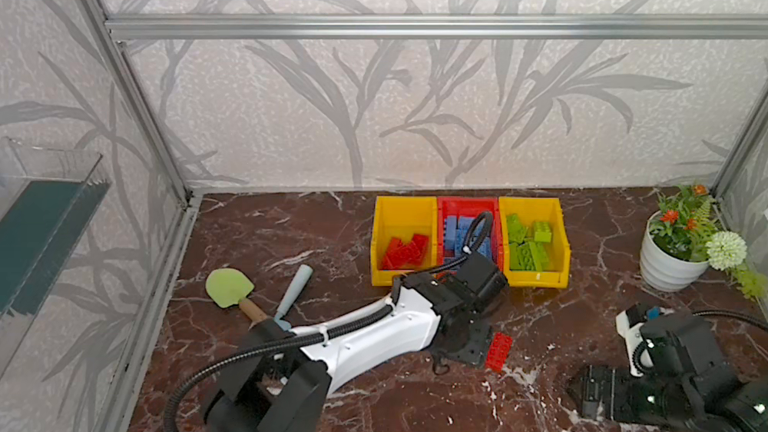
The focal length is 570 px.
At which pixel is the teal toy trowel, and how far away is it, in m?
(302, 276), 1.063 m
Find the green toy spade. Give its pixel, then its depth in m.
(226, 288), 1.071 m
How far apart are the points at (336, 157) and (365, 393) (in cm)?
51.7
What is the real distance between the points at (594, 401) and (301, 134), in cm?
78.6
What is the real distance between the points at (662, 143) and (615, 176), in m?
0.120
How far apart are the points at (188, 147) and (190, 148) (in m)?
0.006
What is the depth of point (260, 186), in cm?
126.8
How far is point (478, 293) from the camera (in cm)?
74.2
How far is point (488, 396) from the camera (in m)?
0.935
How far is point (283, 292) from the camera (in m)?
1.050
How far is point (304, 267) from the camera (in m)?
1.070
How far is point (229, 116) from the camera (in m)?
1.121
